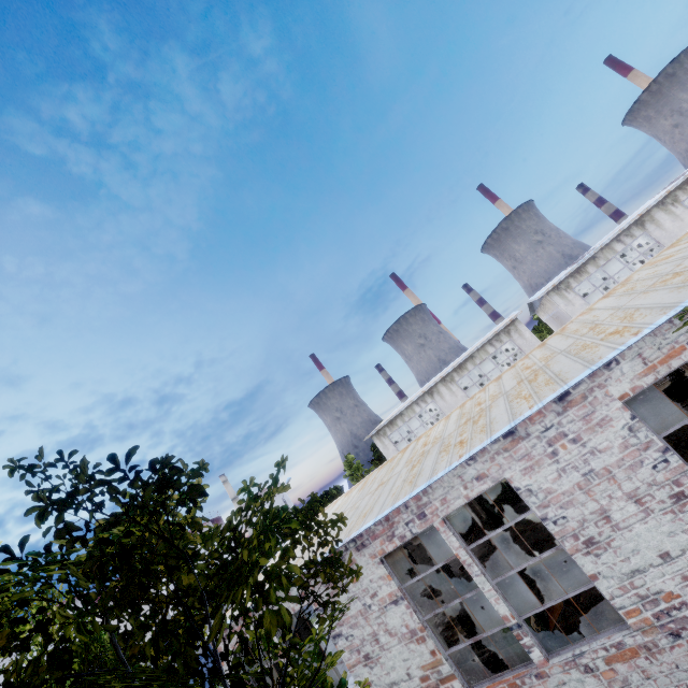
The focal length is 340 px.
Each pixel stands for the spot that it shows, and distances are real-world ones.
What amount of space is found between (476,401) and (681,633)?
257 inches

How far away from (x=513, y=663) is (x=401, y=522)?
200 inches

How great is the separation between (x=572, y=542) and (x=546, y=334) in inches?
2318

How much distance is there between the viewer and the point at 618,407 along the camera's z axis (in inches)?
247

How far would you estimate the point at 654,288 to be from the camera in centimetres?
784

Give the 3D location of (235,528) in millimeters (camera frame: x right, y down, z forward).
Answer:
(-1041, 1776, 3314)

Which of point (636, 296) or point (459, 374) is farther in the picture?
point (459, 374)

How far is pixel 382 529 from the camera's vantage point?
8305mm

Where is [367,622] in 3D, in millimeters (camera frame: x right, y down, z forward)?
(568, 6861, 8461)

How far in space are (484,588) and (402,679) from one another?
322 centimetres

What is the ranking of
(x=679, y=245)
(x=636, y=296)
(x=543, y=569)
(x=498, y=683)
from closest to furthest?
(x=498, y=683)
(x=636, y=296)
(x=679, y=245)
(x=543, y=569)

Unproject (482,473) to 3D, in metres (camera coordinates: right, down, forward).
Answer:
(2.94, 2.75, 7.31)

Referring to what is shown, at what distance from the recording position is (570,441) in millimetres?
6613

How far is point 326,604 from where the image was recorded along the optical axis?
623 cm

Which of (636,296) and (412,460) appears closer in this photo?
(636,296)

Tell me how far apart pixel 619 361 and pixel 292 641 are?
7.16m

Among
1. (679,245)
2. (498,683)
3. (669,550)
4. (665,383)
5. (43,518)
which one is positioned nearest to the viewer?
(43,518)

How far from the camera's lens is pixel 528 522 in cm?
1505

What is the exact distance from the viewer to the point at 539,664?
6.81 meters

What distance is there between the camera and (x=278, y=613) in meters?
3.89

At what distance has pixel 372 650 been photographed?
27.5 feet

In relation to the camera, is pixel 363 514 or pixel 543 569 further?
pixel 543 569

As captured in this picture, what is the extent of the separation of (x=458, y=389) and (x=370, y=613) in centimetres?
2253
